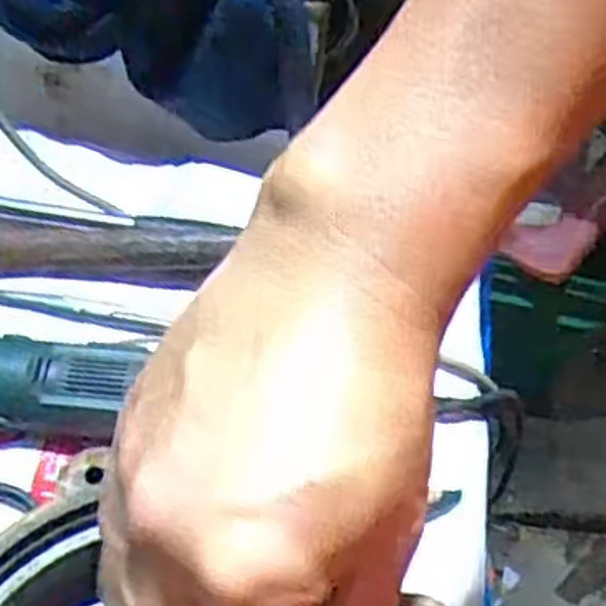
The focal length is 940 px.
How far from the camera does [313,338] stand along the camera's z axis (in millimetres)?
224

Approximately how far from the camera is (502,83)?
0.728ft

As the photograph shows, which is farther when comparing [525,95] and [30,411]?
[30,411]

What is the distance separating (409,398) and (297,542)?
0.042m

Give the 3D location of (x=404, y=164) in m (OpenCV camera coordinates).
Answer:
(0.024, -0.033, 0.224)

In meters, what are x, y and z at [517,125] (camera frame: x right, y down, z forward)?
(0.051, -0.042, 0.223)

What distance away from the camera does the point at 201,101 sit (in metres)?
0.617

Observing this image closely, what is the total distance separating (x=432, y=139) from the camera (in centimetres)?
22.3

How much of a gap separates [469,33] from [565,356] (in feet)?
4.064

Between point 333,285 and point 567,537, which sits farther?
point 567,537

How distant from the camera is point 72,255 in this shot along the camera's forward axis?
21.69 inches

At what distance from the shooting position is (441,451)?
51.2 cm

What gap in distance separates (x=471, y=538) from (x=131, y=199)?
1.042 ft

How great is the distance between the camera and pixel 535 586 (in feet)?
4.503

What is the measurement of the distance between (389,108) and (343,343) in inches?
2.30

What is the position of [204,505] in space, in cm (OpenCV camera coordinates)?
(-2.2, 4.5, 21.2)

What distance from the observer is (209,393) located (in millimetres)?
227

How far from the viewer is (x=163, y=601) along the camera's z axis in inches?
9.01

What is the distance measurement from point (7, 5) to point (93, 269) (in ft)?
0.559

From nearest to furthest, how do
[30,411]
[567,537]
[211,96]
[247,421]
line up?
[247,421] < [30,411] < [211,96] < [567,537]

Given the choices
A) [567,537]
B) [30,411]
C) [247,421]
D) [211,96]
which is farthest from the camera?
[567,537]

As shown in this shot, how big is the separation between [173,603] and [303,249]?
9.0cm

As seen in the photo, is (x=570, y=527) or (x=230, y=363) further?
(x=570, y=527)
